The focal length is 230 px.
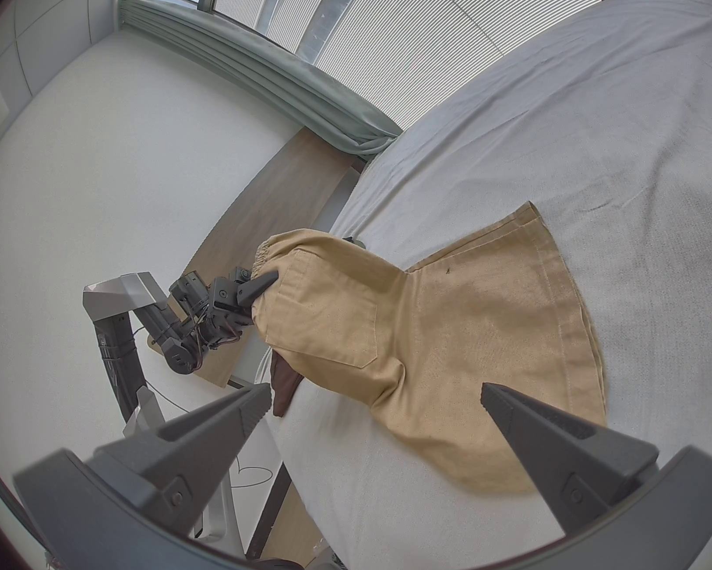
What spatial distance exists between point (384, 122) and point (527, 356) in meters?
1.380

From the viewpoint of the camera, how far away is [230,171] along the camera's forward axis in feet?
3.386

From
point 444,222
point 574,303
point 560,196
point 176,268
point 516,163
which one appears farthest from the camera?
point 176,268

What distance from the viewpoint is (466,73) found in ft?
2.418

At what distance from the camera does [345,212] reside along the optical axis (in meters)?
1.052

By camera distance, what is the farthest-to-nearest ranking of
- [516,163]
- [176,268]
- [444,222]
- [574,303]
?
1. [176,268]
2. [444,222]
3. [516,163]
4. [574,303]

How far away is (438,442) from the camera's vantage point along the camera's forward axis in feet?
0.590

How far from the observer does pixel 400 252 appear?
0.441m

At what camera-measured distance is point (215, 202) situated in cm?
98.4

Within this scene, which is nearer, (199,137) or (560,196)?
(560,196)

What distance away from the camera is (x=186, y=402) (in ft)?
2.711

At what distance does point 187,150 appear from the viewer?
3.050 ft

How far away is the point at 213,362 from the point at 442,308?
97.7 centimetres

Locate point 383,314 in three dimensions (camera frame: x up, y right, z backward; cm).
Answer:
(-4.2, 3.8, -31.8)

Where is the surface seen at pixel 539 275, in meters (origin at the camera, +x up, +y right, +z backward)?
(0.007, 0.177, -0.178)

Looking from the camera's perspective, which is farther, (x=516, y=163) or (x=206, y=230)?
(x=206, y=230)

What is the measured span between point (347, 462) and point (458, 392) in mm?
191

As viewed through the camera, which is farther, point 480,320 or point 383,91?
point 383,91

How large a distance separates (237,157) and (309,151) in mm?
417

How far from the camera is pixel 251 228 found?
40.34 inches

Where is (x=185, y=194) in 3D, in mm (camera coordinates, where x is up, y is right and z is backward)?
(430, -847, -921)

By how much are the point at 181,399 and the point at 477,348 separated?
1186mm

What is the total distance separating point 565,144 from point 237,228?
116.8cm
